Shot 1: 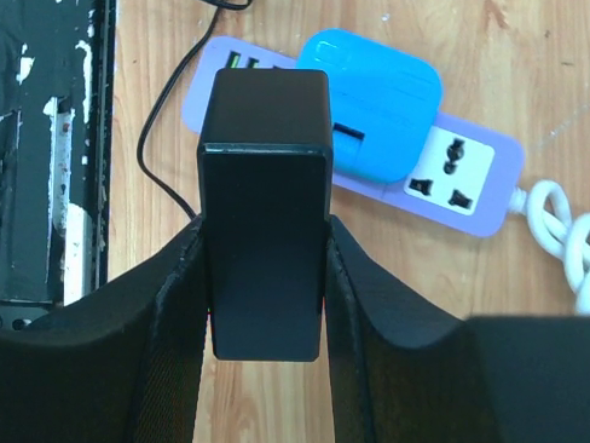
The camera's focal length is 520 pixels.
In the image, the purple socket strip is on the right.
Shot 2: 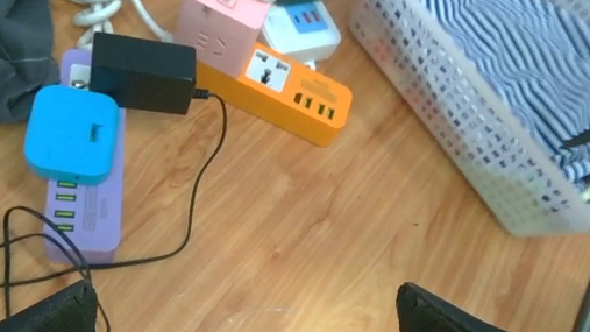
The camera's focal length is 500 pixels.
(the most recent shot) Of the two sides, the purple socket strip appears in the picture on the left.
